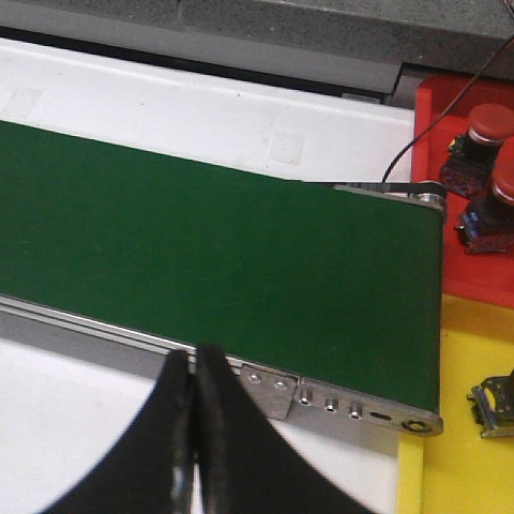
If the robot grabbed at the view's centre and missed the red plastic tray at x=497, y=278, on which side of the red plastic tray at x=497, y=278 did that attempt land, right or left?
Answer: left
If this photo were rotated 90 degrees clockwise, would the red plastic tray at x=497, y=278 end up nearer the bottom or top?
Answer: bottom
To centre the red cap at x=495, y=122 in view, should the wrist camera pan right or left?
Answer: right
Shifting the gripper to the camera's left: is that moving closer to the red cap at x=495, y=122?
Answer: no
